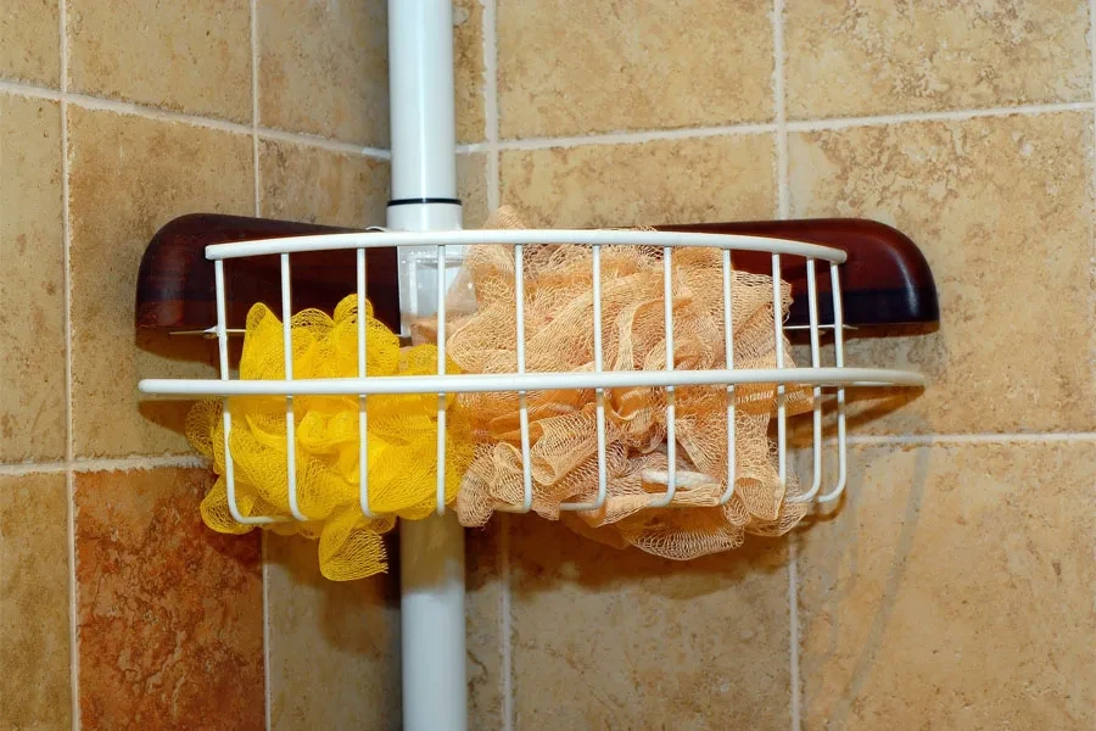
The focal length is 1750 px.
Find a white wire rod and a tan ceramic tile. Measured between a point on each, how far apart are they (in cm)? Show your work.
White wire rod: pixel (521, 380), depth ≈ 60.2 cm
Tan ceramic tile: pixel (110, 260), depth ≈ 68.8 cm
Gap in the image plane ≈ 17.0 cm
Depth gap = 68.8 − 60.2 = 8.6 cm
Total distance = √(gap in the image plane² + depth gap²) = √(17.0² + 8.6²) = 19.1 cm
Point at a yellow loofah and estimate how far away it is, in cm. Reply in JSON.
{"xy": [330, 439], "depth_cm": 63.6}
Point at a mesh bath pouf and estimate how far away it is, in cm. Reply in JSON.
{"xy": [624, 406], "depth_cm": 64.6}
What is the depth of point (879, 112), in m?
0.772
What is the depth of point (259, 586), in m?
0.748
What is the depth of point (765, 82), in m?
0.785
